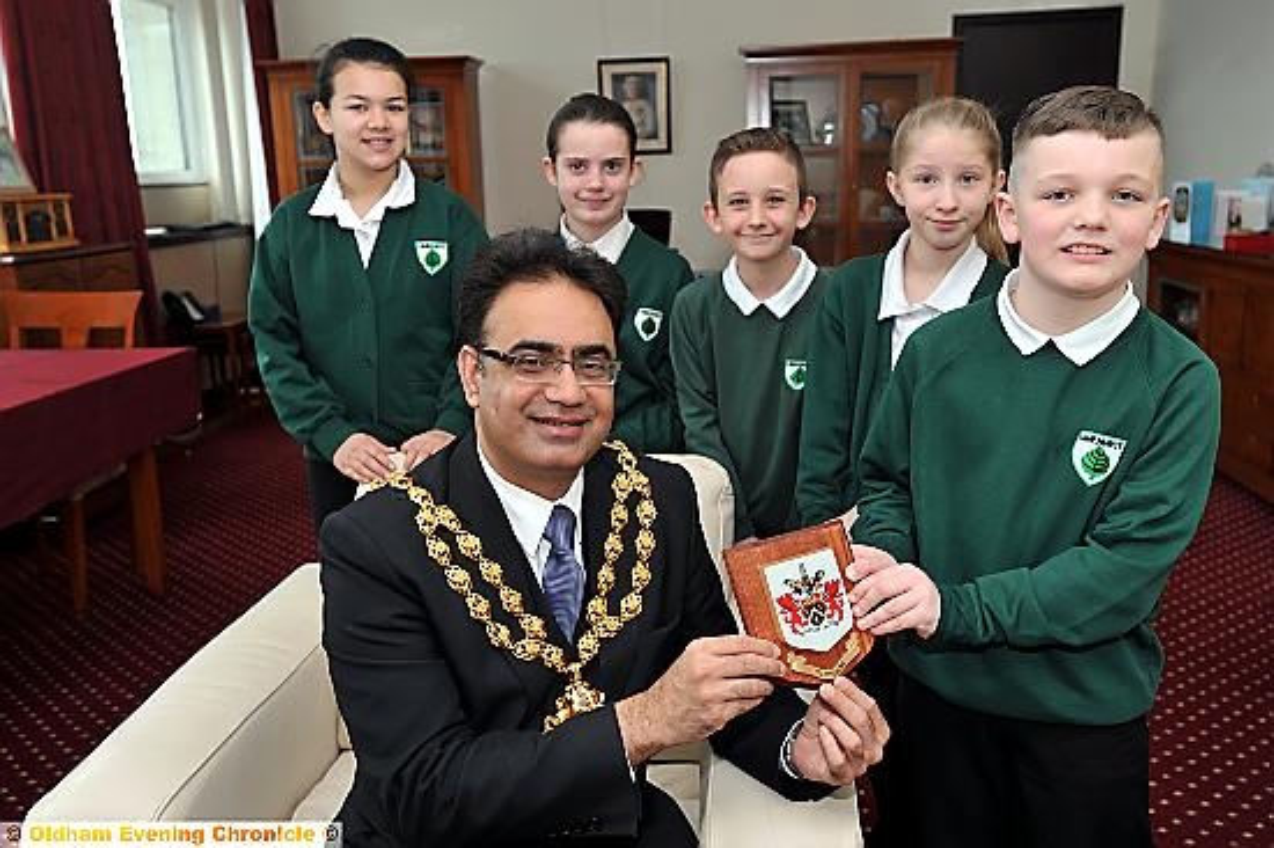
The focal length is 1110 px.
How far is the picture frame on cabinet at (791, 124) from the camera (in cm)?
622.7
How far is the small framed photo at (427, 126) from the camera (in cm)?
645.7
